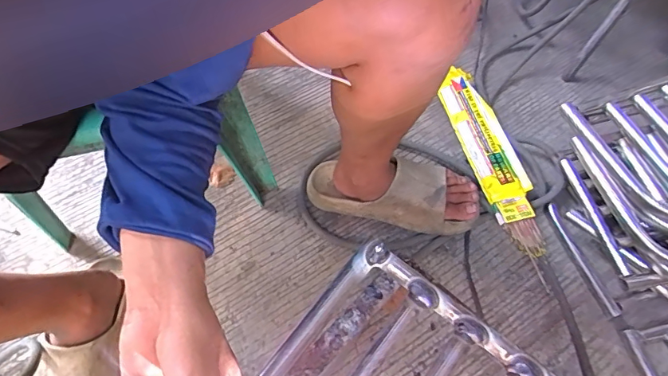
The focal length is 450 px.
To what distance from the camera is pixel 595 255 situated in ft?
2.518

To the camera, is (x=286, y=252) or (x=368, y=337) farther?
(x=286, y=252)

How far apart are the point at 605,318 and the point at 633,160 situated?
0.248 meters

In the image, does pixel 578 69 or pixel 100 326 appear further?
pixel 578 69

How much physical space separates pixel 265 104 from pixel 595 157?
0.615 meters

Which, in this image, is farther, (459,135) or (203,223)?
(459,135)

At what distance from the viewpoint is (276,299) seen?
0.736 m

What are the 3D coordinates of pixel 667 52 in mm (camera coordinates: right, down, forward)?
(681, -277, 915)

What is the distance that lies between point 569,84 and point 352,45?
74.1 cm

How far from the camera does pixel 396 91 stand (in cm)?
42.3

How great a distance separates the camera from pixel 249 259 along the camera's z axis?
0.770 m

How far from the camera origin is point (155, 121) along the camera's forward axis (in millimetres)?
398

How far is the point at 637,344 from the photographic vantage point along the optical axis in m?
0.657

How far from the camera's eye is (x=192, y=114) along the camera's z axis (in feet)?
1.380

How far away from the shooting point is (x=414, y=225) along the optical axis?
762mm

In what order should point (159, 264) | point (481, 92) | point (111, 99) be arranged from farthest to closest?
point (481, 92) > point (111, 99) > point (159, 264)

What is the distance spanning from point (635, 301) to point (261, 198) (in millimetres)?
638

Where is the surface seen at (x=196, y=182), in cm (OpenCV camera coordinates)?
(-12.0, -0.5, 39.2)

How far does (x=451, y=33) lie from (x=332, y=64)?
12.0 centimetres

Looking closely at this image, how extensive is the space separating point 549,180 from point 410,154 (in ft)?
0.834

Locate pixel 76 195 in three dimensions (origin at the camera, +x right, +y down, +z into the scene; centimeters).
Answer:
(-48.5, 1.4, 84.5)

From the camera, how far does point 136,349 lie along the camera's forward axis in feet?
1.008

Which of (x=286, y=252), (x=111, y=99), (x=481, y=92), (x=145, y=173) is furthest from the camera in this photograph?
(x=481, y=92)
